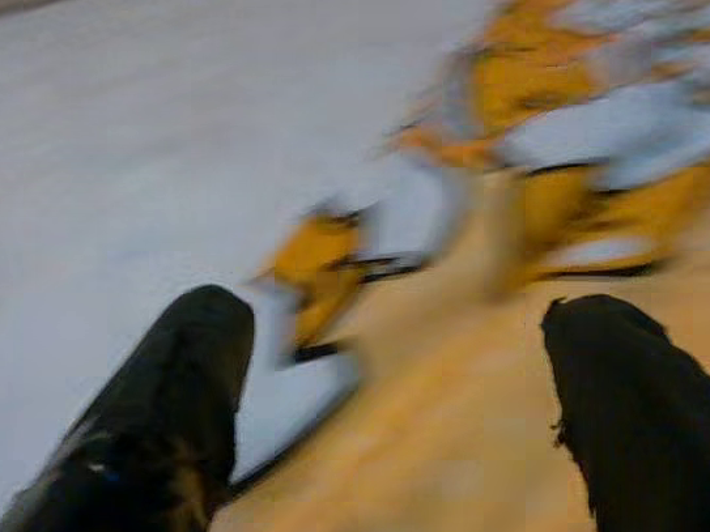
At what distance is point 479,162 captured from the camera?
1.071 feet

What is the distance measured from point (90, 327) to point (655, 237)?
28.5cm

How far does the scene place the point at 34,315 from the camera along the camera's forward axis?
11.32 inches

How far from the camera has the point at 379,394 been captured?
8.34 inches

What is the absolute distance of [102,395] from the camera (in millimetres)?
69

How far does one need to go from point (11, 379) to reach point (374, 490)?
0.191 m

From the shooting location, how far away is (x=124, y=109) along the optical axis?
1.648 feet

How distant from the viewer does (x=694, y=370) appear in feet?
0.236

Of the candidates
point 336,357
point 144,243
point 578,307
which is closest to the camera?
point 578,307

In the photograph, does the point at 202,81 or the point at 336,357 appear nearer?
the point at 336,357

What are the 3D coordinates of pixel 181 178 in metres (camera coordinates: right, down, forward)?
(-0.127, -0.064, 0.390)

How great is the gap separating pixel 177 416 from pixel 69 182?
39.3cm

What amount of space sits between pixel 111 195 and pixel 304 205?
0.146 metres

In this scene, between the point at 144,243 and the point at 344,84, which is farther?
the point at 344,84

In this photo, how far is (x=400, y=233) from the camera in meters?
0.295

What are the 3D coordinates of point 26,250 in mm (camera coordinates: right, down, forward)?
(-208, -10, 335)

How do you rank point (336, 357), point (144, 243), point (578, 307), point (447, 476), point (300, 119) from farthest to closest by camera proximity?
point (300, 119)
point (144, 243)
point (336, 357)
point (447, 476)
point (578, 307)

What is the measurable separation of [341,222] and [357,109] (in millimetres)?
177

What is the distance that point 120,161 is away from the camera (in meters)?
0.419

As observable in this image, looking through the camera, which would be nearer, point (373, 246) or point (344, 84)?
point (373, 246)

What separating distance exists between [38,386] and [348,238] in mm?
172

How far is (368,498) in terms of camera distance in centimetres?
17.3

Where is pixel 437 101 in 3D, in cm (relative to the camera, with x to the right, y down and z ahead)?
(7.0, -13.9, 44.5)
